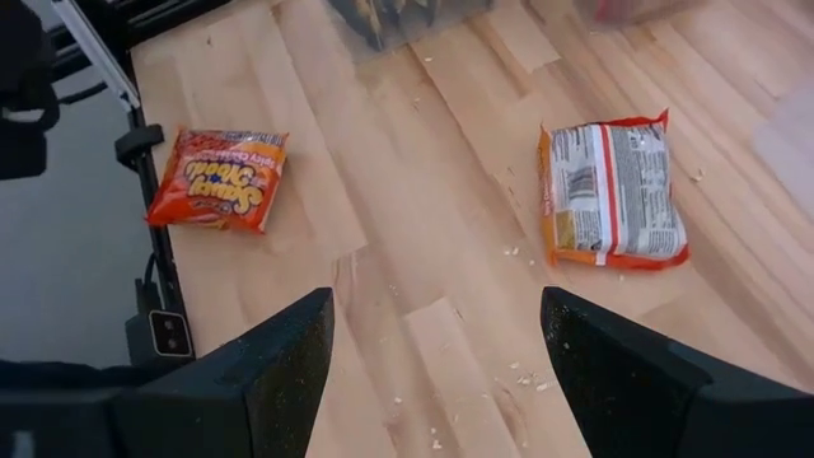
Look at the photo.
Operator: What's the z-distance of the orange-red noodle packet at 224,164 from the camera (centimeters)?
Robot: 41 cm.
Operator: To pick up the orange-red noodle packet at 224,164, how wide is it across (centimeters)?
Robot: I'd estimate 12 cm.
